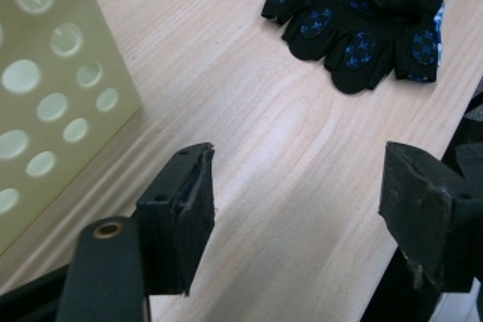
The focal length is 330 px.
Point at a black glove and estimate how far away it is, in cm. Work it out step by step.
Location: (363, 18)
Edge pixels: (287, 28), (440, 28)
Size in the image = 440 − 287 = 153 px
Physical size ≈ 7.4 cm
Distance = focal length × physical size ÷ size in the image = 330 × 7.4 ÷ 153 = 16.0 cm
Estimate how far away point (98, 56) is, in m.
0.10
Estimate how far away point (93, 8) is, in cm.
9.2
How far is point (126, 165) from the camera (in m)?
0.13
